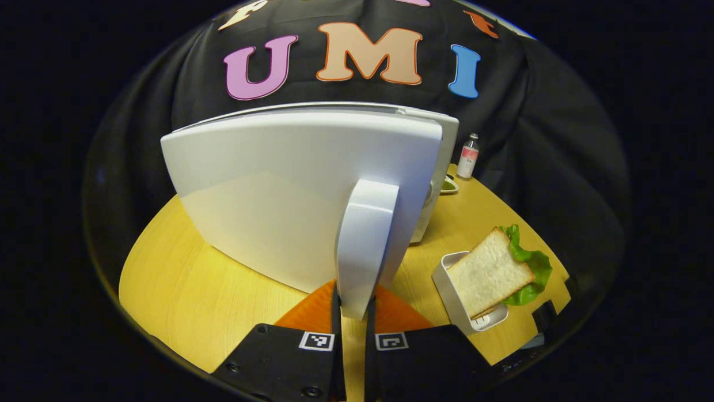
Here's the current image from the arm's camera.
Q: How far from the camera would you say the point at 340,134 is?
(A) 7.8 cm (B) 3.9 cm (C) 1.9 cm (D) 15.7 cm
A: A
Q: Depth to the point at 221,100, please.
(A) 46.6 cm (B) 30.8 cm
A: A
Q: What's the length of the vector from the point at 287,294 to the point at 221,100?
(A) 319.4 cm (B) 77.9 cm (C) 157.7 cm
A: B
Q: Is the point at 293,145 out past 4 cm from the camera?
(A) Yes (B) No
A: A
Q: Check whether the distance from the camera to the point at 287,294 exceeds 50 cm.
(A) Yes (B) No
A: B
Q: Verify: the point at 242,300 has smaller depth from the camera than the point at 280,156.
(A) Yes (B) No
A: B
